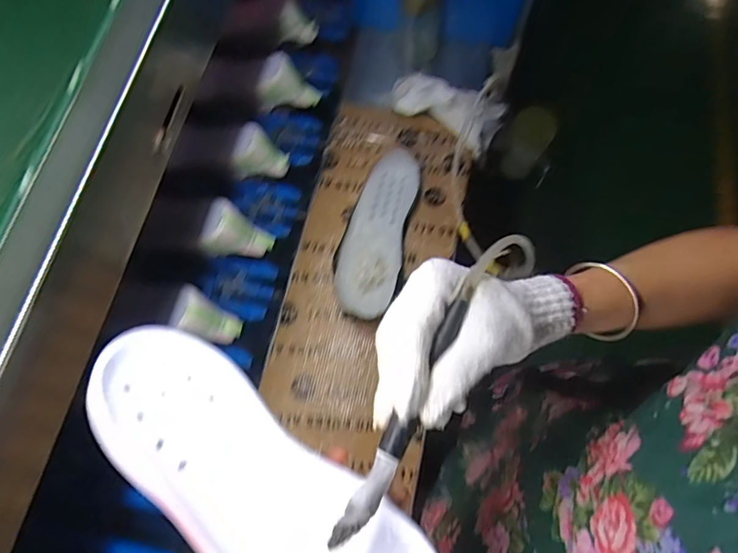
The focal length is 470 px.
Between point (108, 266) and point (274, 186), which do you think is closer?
point (108, 266)

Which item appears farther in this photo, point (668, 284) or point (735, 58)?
point (735, 58)

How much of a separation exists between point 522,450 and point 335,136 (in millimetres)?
535

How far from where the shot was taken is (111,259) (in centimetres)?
67.4

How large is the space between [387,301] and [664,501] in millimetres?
441

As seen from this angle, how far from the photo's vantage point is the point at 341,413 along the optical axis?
63.2cm

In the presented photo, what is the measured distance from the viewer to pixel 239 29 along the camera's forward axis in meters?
0.736

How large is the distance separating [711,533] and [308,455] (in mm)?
209

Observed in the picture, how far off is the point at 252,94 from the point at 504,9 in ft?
1.346

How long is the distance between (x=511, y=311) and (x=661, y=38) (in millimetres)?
605

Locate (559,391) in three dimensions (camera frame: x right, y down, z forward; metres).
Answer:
(0.204, 0.123, 0.506)

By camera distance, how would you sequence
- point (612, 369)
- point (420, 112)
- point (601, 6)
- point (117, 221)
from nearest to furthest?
point (612, 369) < point (601, 6) < point (117, 221) < point (420, 112)

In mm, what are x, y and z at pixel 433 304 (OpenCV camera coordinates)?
(38, 17, 281)

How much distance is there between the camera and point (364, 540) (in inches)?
11.67

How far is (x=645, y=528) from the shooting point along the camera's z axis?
229 mm

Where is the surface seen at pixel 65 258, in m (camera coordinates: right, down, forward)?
(-0.413, -0.025, 0.646)

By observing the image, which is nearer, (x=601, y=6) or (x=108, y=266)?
(x=601, y=6)

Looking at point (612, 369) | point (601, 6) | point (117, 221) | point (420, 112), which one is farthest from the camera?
point (420, 112)

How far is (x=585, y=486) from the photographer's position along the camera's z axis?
0.294 m

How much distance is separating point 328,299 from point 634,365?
1.289ft

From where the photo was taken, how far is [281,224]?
768mm

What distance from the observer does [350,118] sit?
0.774 meters

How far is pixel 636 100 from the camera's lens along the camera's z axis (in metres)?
0.822
